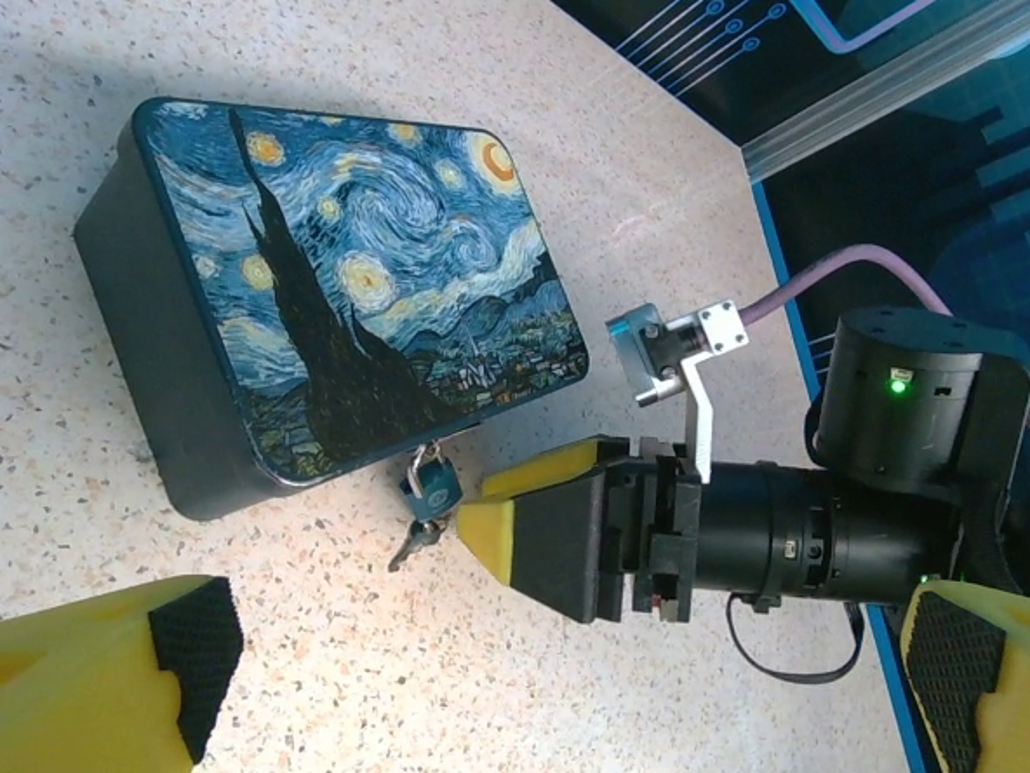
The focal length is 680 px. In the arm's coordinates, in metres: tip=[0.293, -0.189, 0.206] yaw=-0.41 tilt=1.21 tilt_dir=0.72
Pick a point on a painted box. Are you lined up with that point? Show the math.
Painted box: at (348, 279)
Where the gripper would land if it went straight down: (97, 687)
Offset right in the image ≈ 0.015 m
Offset up in the image ≈ 0.128 m
Image right, in the arm's axes = (cos(yaw), sin(yaw)) = (cos(-0.41), sin(-0.41)) = (0.917, -0.399)
Image up, in the arm's axes = (-sin(yaw), cos(yaw)) = (0.399, 0.917)
Move = offset right × image right + offset up × image up = 0.015 × (0.917, -0.399) + 0.128 × (0.399, 0.917) = (0.065, 0.111) m
Goal = tip + move = (0.293, -0.189) + (0.065, 0.111) = (0.358, -0.078) m
Distance to move = √(0.065² + 0.111²) = 0.129 m
Lined up (within 0.02 m)? 0.129 ≥ 0.02, so no
